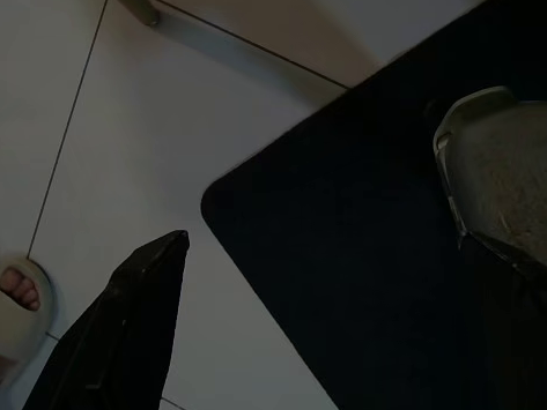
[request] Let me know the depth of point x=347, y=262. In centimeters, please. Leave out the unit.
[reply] 53.9
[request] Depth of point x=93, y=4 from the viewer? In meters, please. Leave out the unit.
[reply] 0.512
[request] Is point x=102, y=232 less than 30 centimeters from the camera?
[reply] Nope.
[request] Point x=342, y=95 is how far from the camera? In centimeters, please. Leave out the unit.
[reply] 49.5
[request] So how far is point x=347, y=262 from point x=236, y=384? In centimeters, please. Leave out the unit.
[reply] 22.0
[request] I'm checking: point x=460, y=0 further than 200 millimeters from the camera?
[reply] Yep.
